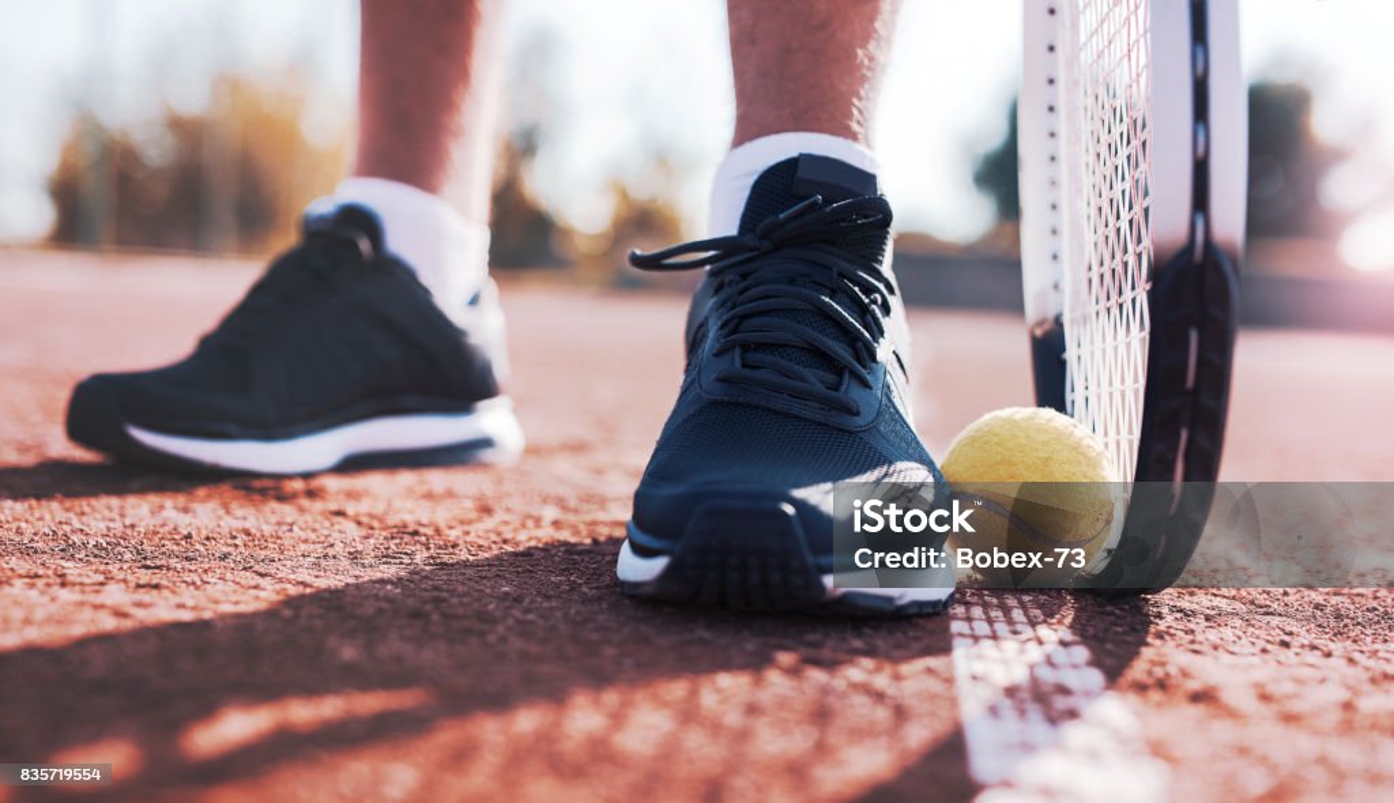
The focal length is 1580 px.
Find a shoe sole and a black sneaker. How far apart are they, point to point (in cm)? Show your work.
Shoe sole: at (324, 444), depth ≈ 81.7 cm
Black sneaker: at (320, 373), depth ≈ 81.3 cm
Difference in the image plane ≈ 3.7 cm
Depth difference = 81.7 - 81.3 = 0.4 cm
Straight-line distance = √(difference in the image plane² + depth difference²) = √(3.7² + 0.4²) = 3.7 cm
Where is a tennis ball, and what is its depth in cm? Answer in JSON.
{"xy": [1032, 494], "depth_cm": 64.9}
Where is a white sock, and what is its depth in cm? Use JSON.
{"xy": [764, 159], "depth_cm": 68.8}
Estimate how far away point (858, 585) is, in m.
0.58
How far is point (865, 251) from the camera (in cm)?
68.3
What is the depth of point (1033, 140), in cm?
78.5
